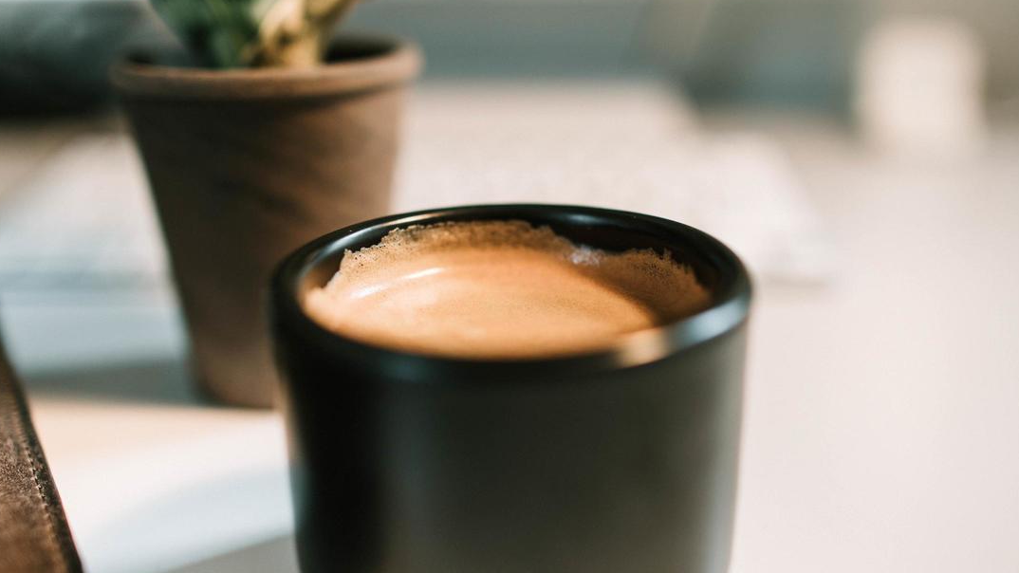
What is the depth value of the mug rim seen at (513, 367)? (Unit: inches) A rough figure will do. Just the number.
9

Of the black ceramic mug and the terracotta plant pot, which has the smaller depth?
black ceramic mug

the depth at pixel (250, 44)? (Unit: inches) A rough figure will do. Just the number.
14

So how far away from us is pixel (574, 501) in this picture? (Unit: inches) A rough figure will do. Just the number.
10

